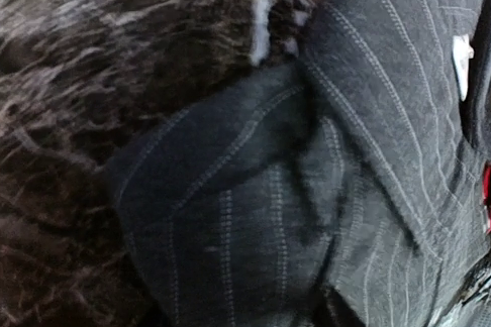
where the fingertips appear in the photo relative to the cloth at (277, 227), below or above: below
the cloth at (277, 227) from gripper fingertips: 3.8 cm
